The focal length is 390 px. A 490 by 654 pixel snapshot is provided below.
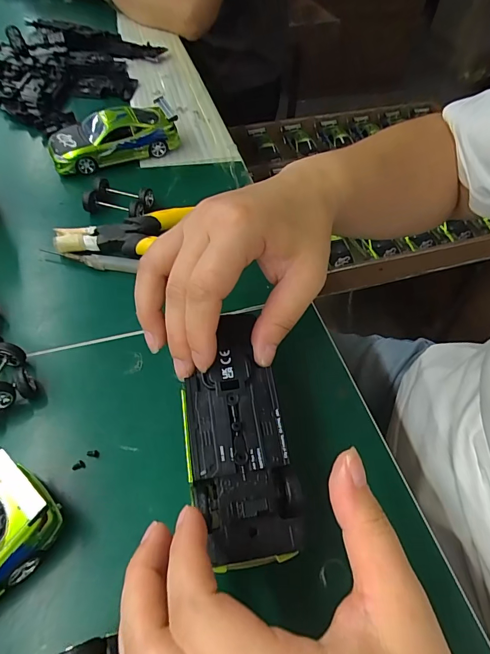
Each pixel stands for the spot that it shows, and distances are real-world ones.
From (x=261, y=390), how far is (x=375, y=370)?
28.8cm

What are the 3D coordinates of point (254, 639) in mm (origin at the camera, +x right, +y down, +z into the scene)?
(3, 96, 121)

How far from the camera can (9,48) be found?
1.726 feet

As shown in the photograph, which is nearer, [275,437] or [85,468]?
[275,437]

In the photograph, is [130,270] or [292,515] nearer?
[292,515]

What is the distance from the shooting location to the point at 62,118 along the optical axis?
1.436ft

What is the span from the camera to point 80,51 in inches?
20.43

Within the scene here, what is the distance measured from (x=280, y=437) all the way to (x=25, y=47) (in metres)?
0.612

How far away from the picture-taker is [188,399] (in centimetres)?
21.0

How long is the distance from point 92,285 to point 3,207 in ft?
0.484

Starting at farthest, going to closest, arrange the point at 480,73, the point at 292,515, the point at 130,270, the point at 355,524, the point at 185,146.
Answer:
the point at 480,73 → the point at 185,146 → the point at 130,270 → the point at 292,515 → the point at 355,524

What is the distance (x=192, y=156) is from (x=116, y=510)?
1.146 ft

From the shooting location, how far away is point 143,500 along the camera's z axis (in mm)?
227

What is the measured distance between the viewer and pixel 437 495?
298mm

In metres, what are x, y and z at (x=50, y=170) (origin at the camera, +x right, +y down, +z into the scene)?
(-0.202, -0.162, 0.408)

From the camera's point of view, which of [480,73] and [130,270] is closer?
[130,270]

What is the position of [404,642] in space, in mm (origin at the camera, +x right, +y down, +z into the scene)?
(53, 105, 131)

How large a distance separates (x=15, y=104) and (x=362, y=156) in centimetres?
39.3

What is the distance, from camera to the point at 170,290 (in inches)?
8.04

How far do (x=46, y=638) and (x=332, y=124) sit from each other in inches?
38.11

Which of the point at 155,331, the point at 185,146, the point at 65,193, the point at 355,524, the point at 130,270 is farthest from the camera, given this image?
the point at 185,146

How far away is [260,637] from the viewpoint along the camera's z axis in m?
0.122

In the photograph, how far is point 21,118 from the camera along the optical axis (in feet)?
1.442
